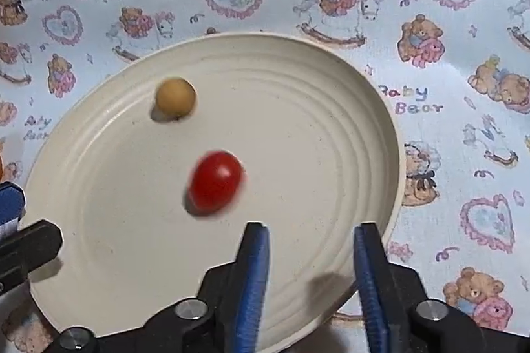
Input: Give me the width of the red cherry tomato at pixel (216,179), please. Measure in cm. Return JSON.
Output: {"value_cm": 2.1}
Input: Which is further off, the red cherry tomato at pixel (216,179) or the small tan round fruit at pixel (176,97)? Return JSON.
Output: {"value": "small tan round fruit"}
